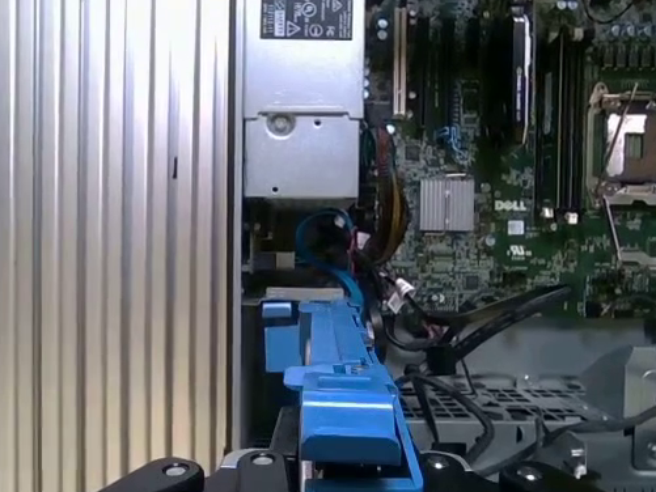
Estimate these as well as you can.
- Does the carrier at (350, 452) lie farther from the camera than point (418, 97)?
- no
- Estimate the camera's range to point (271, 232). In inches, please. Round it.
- 13 in
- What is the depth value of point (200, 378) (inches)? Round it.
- 17 in
